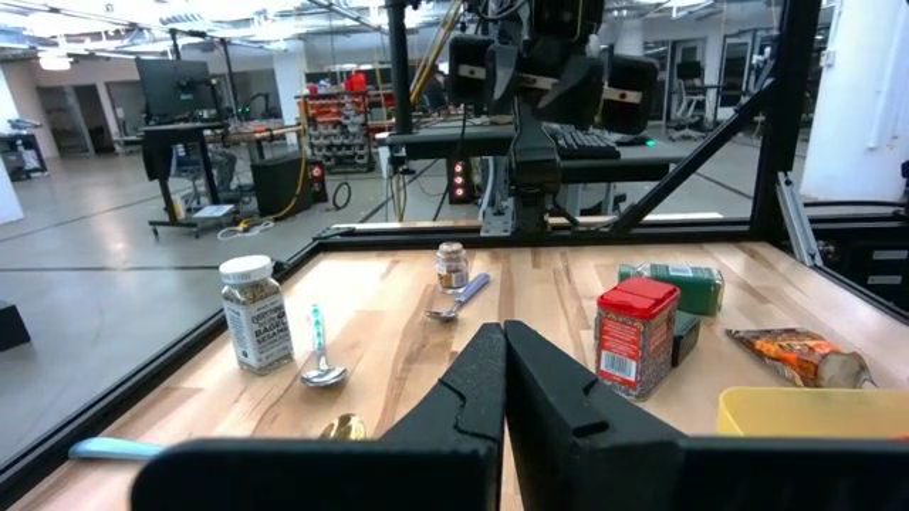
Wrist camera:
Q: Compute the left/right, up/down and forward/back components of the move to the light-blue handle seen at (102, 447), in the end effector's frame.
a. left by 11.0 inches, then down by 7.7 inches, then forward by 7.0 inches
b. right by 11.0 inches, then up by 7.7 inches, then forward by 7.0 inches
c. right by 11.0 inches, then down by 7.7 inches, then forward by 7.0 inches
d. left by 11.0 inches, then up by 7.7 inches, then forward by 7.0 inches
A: a
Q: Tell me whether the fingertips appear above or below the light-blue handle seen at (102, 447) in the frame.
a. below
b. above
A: b
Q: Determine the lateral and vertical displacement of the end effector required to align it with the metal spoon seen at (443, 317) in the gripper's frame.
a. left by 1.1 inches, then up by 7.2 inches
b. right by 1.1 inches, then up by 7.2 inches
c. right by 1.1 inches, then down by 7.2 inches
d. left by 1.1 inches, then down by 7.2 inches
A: d
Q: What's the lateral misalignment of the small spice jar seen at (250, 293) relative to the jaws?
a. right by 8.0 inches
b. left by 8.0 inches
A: b
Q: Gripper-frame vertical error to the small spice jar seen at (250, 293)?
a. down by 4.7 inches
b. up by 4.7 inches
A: a
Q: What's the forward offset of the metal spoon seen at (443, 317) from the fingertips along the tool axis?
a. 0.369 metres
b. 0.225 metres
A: a
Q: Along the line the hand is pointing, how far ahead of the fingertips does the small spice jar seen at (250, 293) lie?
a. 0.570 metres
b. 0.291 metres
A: b
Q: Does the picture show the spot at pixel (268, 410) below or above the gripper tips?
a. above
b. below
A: b
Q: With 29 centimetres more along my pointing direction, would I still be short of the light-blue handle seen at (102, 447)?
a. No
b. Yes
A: a
